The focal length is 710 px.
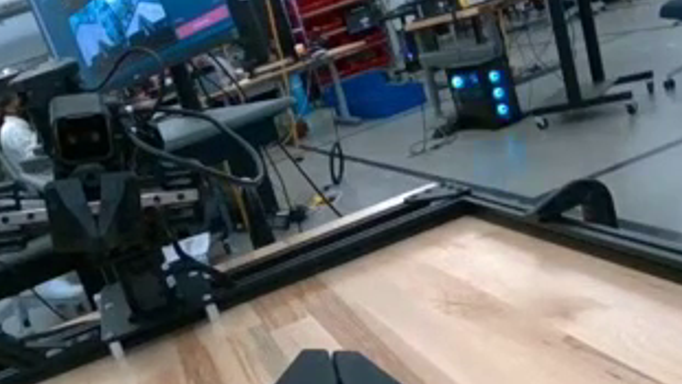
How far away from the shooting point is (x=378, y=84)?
231.84 inches

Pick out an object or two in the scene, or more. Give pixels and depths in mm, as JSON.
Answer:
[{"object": "table", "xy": [527, 332], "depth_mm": 530}]

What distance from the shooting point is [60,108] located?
56.3 centimetres

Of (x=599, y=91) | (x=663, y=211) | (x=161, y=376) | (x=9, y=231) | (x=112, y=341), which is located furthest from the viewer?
(x=599, y=91)

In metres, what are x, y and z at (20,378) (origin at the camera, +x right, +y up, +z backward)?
(-0.333, -0.193, -0.693)

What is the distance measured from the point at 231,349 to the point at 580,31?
17.211 ft

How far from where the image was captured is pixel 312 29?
5.490 m

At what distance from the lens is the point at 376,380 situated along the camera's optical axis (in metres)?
0.091

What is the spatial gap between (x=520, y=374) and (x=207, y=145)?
0.827 meters

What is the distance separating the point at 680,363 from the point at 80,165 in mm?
456

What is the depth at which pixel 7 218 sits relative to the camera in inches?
21.51

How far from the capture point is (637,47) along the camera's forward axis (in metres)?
5.653

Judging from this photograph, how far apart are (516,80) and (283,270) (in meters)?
5.175

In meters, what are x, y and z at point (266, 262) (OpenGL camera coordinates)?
(-0.088, -0.082, -0.817)

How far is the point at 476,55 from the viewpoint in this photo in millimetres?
5199

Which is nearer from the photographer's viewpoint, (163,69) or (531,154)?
(163,69)

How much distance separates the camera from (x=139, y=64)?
125.0 centimetres

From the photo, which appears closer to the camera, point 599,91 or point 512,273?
point 512,273
